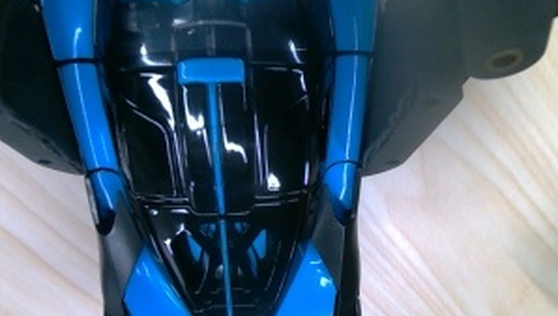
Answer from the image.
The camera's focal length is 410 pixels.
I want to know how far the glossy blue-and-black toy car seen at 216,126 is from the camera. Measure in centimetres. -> 7.0 centimeters
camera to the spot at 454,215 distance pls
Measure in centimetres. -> 14.9 centimeters
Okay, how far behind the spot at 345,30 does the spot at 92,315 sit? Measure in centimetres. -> 8.8 centimeters
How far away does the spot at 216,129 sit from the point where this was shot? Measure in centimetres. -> 7.0 centimeters
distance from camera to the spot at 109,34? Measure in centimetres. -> 6.8 centimeters
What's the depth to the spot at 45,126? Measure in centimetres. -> 7.0 centimeters
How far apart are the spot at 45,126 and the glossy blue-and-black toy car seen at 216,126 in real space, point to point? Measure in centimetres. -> 3.0 centimeters
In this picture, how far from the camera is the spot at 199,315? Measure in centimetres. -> 8.5 centimeters
